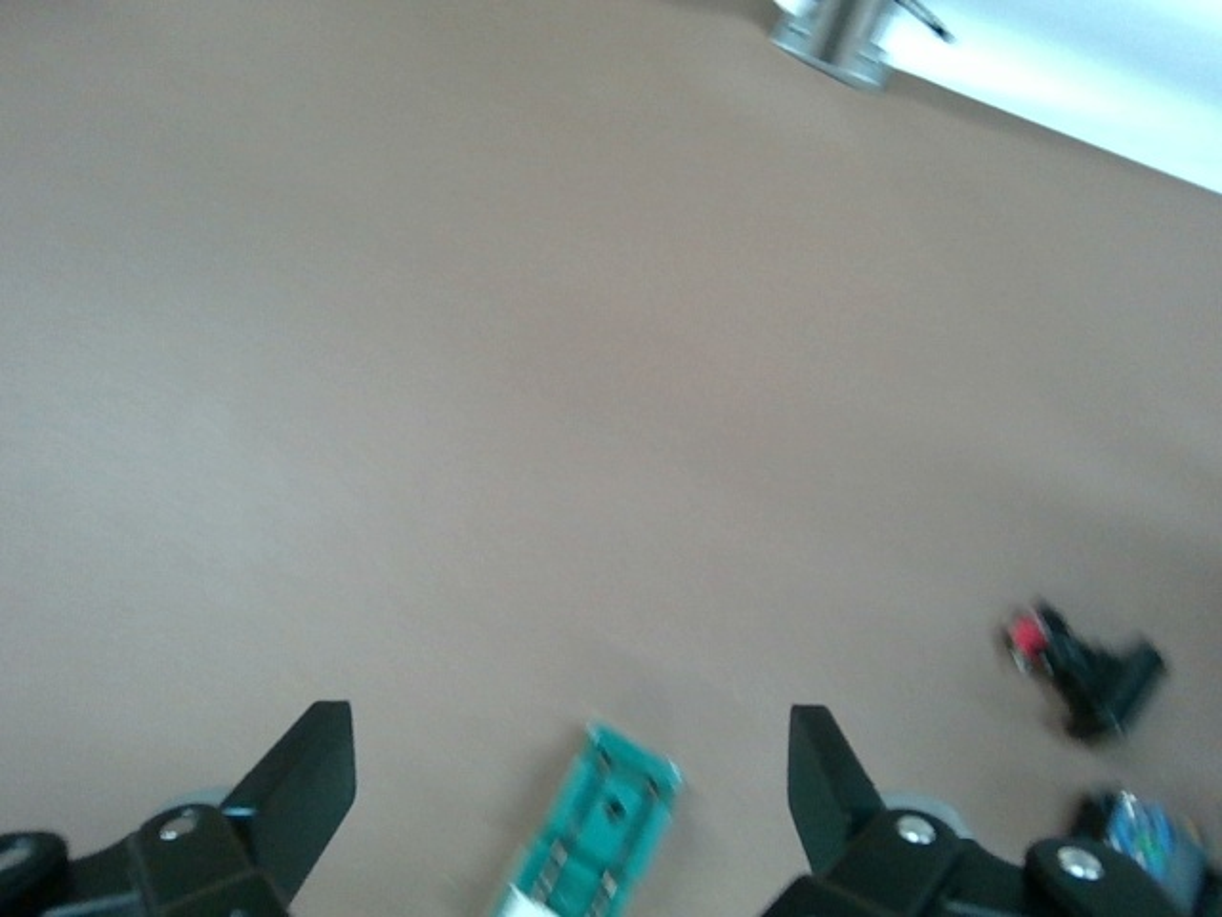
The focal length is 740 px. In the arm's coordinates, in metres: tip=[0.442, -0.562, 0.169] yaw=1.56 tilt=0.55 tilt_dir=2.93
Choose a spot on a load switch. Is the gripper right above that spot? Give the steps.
Load switch: pixel (602, 831)
Where the gripper would land: (549, 785)
Gap right in the picture ~ 0.019 m
Gap up in the picture ~ -0.019 m
Picture right, in the arm's axes = (cos(yaw), sin(yaw)) = (cos(1.56), sin(1.56)) = (0.011, 1.000)
Picture up, in the arm's axes = (-sin(yaw), cos(yaw)) = (-1.000, 0.011)
Move = gap right * picture right + gap up * picture up = 0.019 * (0.011, 1.000) + (-0.019) * (-1.000, 0.011) = (0.019, 0.019) m
Target = tip + move = (0.442, -0.562) + (0.019, 0.019) = (0.461, -0.543) m
Distance to move = sqrt(0.019**2 + 0.019**2) = 0.027 m
Lined up (within 0.02 m)? 0.027 >= 0.02, so no
